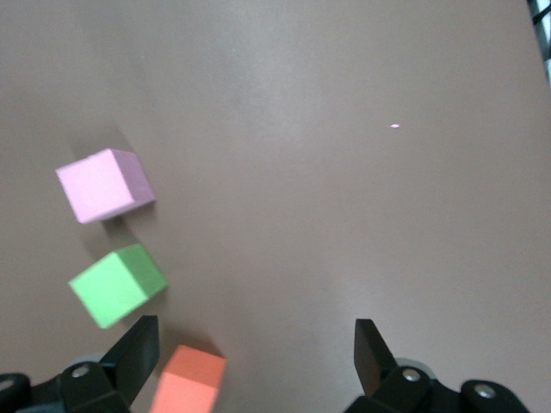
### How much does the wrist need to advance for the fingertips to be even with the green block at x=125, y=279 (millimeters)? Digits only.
181

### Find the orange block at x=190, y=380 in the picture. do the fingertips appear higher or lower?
higher

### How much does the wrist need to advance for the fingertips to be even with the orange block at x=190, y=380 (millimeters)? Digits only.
180

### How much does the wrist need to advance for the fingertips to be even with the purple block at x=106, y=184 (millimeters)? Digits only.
181

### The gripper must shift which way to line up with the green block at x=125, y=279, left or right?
left

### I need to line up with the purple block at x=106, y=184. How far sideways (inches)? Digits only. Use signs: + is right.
-6.5

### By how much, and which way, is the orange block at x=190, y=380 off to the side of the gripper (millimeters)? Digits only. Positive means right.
-84

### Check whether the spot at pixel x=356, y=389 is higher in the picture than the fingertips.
no

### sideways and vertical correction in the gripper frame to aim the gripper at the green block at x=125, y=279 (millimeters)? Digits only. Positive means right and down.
(-150, 26)

